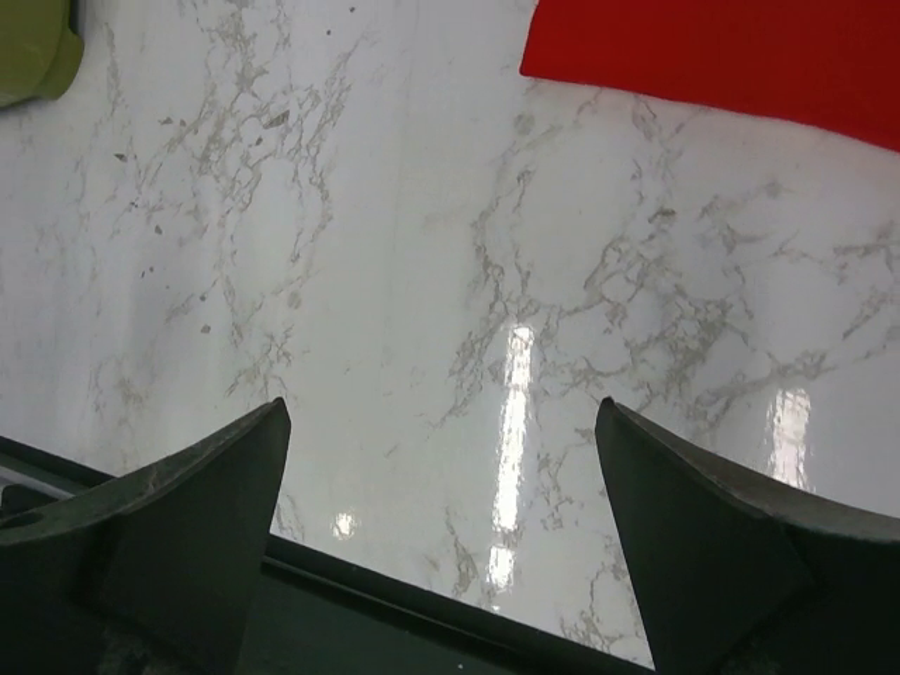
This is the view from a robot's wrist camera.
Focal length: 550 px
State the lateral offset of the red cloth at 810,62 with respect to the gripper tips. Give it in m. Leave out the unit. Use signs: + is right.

0.166

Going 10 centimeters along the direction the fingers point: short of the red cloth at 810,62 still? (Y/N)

Y

